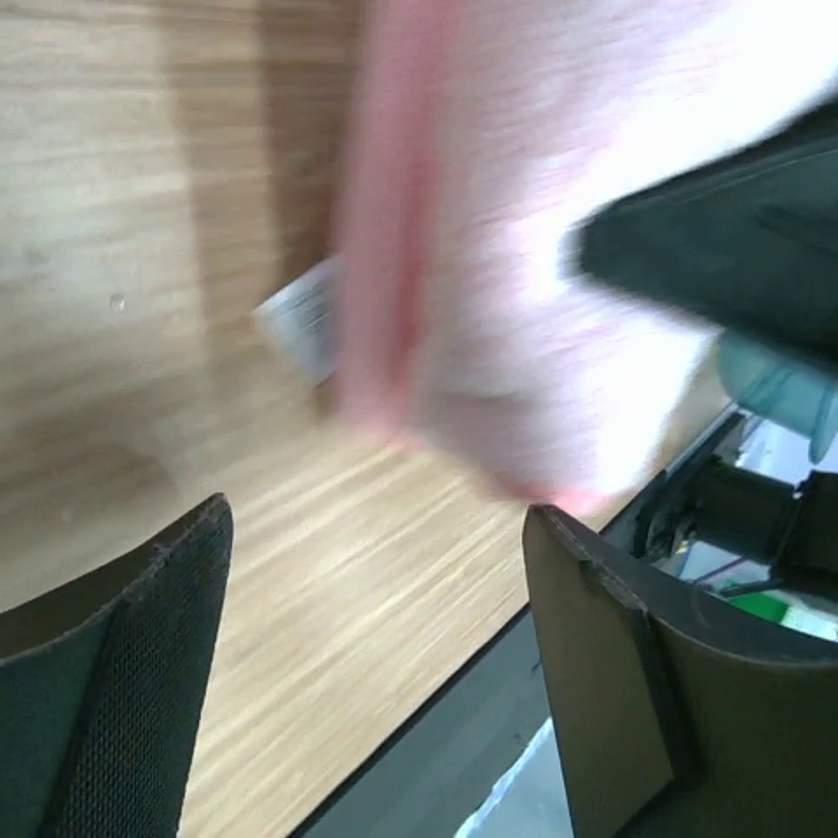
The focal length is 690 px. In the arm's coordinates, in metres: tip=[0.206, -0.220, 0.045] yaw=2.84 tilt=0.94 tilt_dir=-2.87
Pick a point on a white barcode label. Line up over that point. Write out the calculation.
White barcode label: pixel (297, 315)
Where the gripper would land: (268, 455)
Error right in the image ≈ 0.011 m
Error up in the image ≈ 0.034 m
Image right, in the arm's axes = (cos(yaw), sin(yaw)) = (cos(2.84), sin(2.84)) = (-0.955, 0.297)
Image up, in the arm's axes = (-sin(yaw), cos(yaw)) = (-0.297, -0.955)
Move = error right × image right + error up × image up = 0.011 × (-0.955, 0.297) + 0.034 × (-0.297, -0.955) = (-0.021, -0.029) m
New position = tip + move = (0.206, -0.220) + (-0.021, -0.029) = (0.185, -0.249) m
Length of the move = √((-0.021)² + (-0.029)²) = 0.036 m
Lined up before moving (within 0.02 m)? 0.036 ≥ 0.02, so no
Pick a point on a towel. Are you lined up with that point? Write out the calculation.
Towel: pixel (510, 117)
Where the gripper would land: (268, 455)
Error right in the image ≈ 0.012 m
Error up in the image ≈ 0.077 m
Image right, in the arm's axes = (cos(yaw), sin(yaw)) = (cos(2.84), sin(2.84)) = (-0.955, 0.297)
Image up, in the arm's axes = (-sin(yaw), cos(yaw)) = (-0.297, -0.955)
Move = error right × image right + error up × image up = 0.012 × (-0.955, 0.297) + 0.077 × (-0.297, -0.955) = (-0.034, -0.070) m
New position = tip + move = (0.206, -0.220) + (-0.034, -0.070) = (0.172, -0.290) m
Length of the move = √((-0.034)² + (-0.070)²) = 0.078 m
Lined up (within 0.02 m)? 0.078 ≥ 0.02, so no
